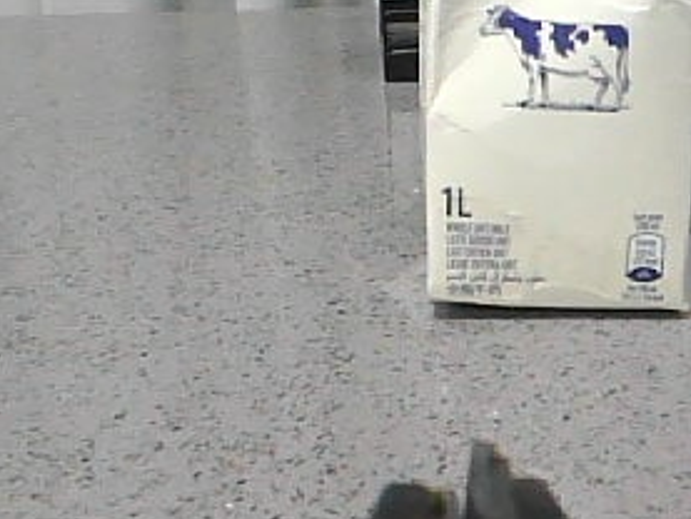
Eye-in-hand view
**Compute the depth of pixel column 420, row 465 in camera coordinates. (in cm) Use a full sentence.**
The range from the camera to pixel column 420, row 465 is 28.2 cm.

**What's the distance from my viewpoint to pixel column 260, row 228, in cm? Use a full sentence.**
Pixel column 260, row 228 has a depth from the camera of 42.6 cm.

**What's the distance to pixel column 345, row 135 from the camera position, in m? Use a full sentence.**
In camera coordinates, pixel column 345, row 135 has a depth of 0.519 m.

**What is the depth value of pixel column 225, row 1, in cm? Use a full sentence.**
The distance between the lens and pixel column 225, row 1 is 77.8 cm.

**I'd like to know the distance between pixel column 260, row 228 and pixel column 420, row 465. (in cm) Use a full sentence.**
The straight-line distance between pixel column 260, row 228 and pixel column 420, row 465 is 16.3 cm.

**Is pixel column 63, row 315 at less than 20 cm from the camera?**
no

